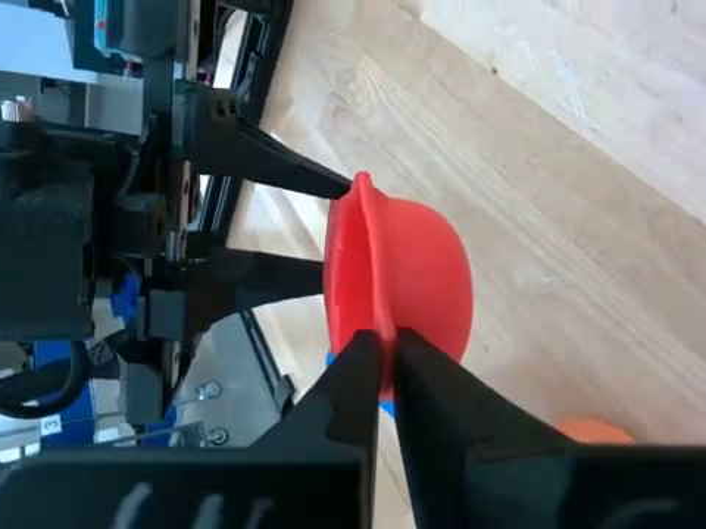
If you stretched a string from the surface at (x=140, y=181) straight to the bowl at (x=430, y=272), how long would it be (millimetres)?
around 115 mm
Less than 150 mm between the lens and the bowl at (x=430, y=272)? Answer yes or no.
yes
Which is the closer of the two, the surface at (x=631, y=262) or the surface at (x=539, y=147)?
the surface at (x=631, y=262)
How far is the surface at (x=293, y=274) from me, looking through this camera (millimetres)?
around 200 mm
